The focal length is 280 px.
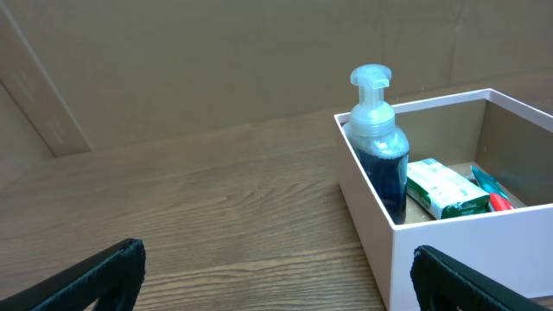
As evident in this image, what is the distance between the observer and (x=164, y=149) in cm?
58.0

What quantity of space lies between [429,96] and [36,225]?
0.732 metres

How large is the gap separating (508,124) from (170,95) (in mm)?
552

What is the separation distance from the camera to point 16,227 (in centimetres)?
43.7

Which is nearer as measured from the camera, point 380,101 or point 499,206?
point 380,101

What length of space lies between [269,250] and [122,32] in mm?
469

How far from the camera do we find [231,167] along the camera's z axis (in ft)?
1.562

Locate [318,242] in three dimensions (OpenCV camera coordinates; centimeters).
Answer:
(4.5, 9.4, 30.7)

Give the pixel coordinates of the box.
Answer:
[449, 251]

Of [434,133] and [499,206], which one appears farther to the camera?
[434,133]

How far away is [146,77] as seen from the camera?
1.807 ft

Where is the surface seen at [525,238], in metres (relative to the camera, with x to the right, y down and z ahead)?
(0.166, 0.055, 0.186)

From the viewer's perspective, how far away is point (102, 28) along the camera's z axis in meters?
0.498

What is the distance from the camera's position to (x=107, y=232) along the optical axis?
0.386 metres

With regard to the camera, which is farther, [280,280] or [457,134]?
[457,134]

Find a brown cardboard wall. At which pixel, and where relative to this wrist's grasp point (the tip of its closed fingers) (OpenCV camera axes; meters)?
[217,60], offset (-0.116, -0.219, 0.448)

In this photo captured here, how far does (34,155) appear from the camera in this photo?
23.97 inches

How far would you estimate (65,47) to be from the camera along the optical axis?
1.677 feet

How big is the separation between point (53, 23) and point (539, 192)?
2.445 ft
